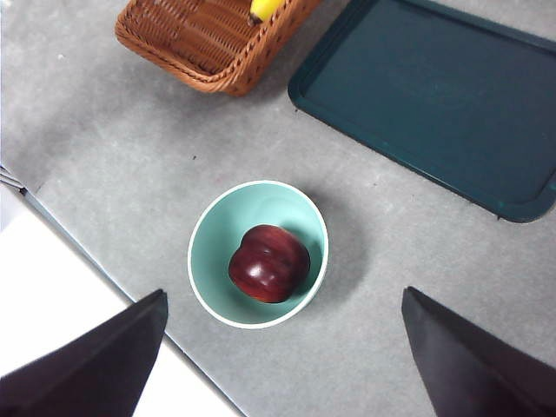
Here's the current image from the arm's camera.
measured fingertip distance to the bowl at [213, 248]: 230 millimetres
gripper line-up move for the tray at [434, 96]: 138 millimetres to the right / 36 millimetres up
horizontal and vertical gripper correction for the basket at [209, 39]: 89 millimetres to the left / 89 millimetres up
end effector approach distance the basket: 404 millimetres
L/R of the plum w.r.t. gripper: Left
jaw tips to the tray forward along the tool axis: 273 millimetres
